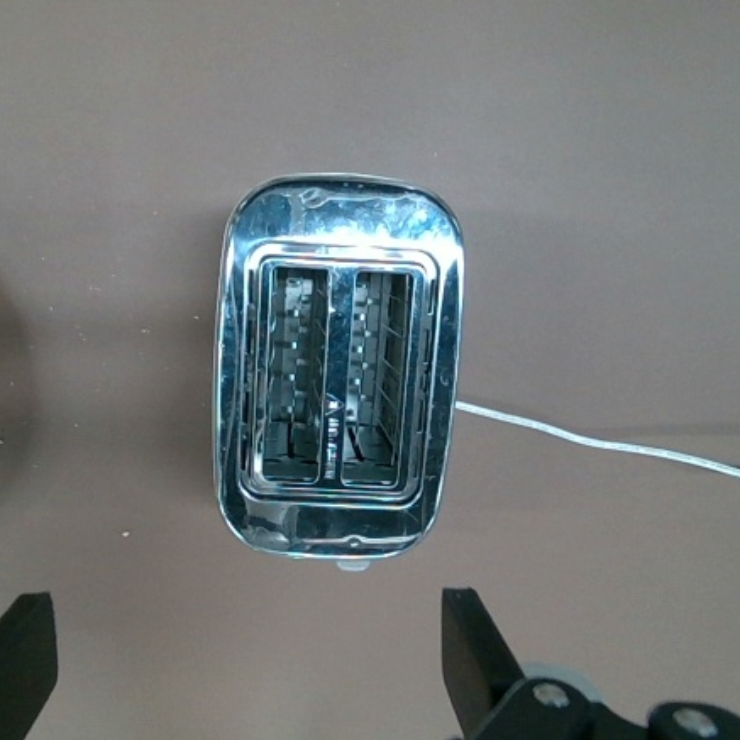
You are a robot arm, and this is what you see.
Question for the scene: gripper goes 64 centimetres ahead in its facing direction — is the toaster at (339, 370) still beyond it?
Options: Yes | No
No
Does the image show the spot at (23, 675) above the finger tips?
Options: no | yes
no
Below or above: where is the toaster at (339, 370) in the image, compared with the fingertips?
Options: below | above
above
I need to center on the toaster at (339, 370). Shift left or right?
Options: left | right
right
